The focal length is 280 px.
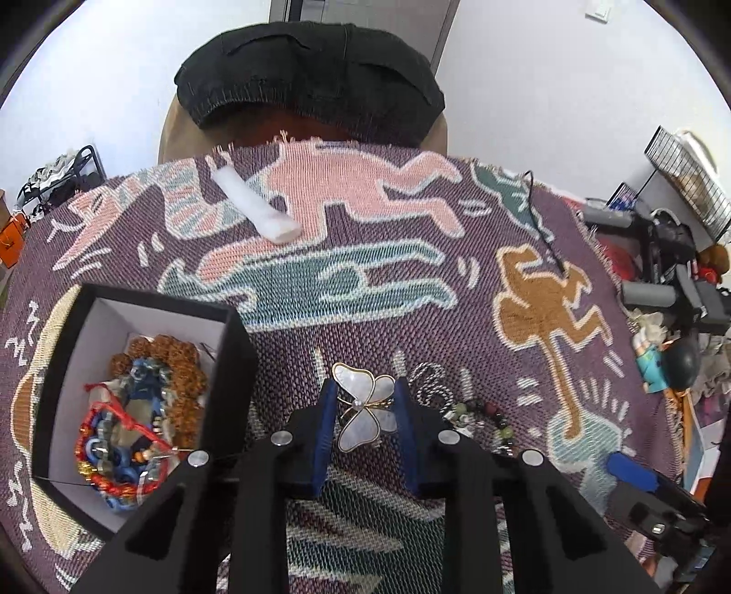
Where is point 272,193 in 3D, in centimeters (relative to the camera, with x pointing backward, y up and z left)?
(-22.6, 10.7, 8.4)

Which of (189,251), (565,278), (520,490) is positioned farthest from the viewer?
(565,278)

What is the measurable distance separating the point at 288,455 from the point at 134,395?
0.101 m

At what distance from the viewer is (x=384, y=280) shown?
0.200 metres

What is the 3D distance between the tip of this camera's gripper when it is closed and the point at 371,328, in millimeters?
54

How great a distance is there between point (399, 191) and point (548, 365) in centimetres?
21.4

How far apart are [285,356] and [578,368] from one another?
0.786 feet

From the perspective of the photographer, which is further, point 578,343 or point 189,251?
point 578,343

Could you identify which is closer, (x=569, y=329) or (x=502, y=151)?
(x=569, y=329)

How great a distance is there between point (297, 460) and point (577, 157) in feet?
3.277

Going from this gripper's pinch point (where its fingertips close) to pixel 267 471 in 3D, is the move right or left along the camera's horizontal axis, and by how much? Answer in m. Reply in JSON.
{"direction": "left", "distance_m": 0.026}

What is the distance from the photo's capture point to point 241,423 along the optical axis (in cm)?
12.1

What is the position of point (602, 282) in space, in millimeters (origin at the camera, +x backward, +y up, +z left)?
(-271, 40, -313)

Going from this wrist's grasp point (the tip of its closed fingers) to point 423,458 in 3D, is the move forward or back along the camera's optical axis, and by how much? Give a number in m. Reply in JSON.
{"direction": "back", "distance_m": 0.058}

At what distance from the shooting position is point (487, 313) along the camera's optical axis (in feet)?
0.661

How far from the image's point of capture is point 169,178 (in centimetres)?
20.5

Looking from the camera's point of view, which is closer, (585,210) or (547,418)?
(547,418)

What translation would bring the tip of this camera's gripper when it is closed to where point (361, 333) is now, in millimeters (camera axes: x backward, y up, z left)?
(-45, 22, 2)

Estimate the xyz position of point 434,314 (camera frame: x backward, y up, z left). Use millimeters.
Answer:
(-193, -1, -48)

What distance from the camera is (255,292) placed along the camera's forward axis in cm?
17.6

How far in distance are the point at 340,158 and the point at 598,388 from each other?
1.108 ft

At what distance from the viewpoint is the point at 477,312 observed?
20.0cm

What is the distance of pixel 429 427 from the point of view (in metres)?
0.086

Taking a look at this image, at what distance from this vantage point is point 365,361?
166 millimetres

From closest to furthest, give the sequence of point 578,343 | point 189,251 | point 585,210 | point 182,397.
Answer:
point 182,397 < point 189,251 < point 578,343 < point 585,210

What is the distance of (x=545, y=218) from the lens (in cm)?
30.6

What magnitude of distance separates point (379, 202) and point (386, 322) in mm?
128
